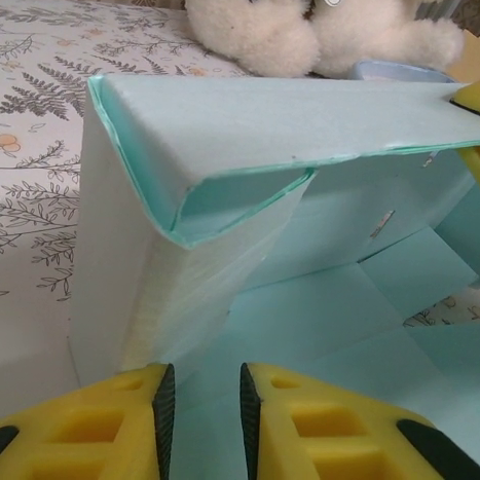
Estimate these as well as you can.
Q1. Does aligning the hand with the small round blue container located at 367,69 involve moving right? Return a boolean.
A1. true

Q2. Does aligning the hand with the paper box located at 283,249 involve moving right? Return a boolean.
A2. true

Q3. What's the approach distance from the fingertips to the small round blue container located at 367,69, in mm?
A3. 299 mm

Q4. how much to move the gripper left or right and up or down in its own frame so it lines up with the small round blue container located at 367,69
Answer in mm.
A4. right: 142 mm; up: 50 mm

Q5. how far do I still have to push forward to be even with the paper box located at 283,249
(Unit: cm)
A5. 7.8 cm

